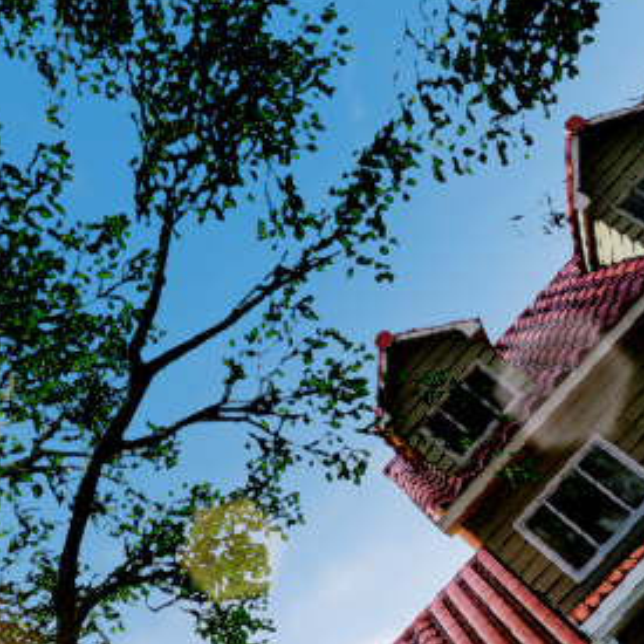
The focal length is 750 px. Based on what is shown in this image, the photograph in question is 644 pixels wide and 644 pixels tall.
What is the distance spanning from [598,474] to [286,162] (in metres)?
6.58

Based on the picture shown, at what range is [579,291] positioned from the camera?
1434 cm

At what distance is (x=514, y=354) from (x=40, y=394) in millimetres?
9487

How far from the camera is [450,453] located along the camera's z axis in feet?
40.5

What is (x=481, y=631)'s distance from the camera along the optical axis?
1280 cm

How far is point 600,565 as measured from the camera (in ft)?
34.7

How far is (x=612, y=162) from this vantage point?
44.4 feet

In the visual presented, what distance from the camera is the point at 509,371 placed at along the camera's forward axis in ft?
41.2

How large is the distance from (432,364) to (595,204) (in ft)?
12.8

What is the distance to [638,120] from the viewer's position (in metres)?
13.7

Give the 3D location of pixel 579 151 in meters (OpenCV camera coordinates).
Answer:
(4.65, -2.89, 13.92)

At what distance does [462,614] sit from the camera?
547 inches

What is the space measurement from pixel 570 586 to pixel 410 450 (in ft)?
13.5

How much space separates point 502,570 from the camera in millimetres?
13788

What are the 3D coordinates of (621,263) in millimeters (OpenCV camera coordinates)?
(5420, -954, 13553)

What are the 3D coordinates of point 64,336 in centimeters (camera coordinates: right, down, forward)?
(-456, 40, 1409)
